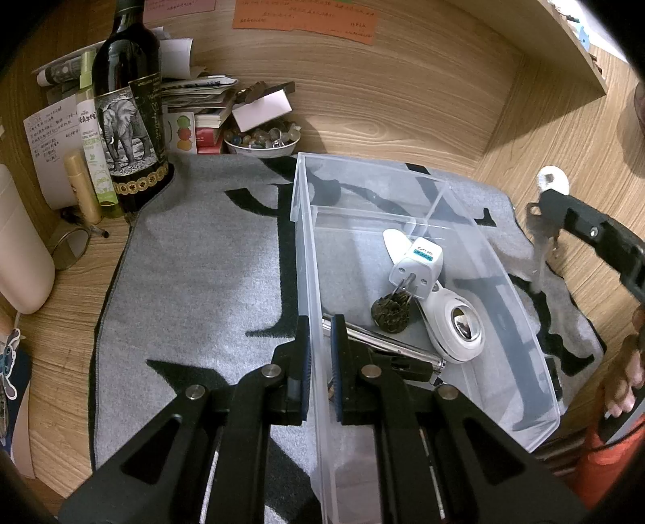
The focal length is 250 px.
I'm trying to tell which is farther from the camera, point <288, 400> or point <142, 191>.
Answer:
Point <142, 191>
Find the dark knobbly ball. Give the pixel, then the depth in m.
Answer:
<389, 312>, 0.184 m
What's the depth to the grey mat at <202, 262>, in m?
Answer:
0.202 m
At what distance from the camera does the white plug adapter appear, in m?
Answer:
0.168 m
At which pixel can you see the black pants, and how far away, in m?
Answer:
No black pants in view
